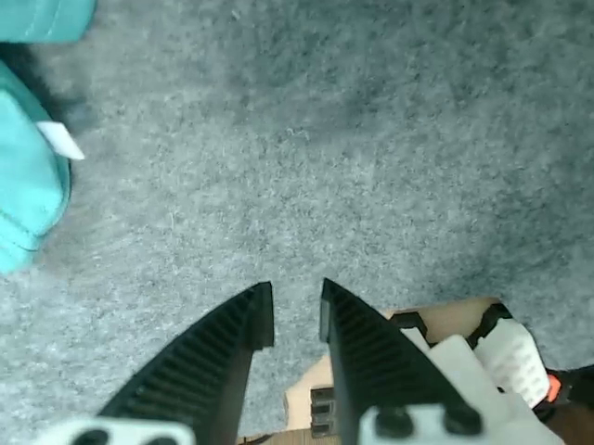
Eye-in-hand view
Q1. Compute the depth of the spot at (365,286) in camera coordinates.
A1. 204mm

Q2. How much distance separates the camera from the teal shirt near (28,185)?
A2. 154mm

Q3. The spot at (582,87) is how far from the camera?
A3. 170mm

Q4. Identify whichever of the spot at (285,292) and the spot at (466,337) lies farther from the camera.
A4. the spot at (466,337)

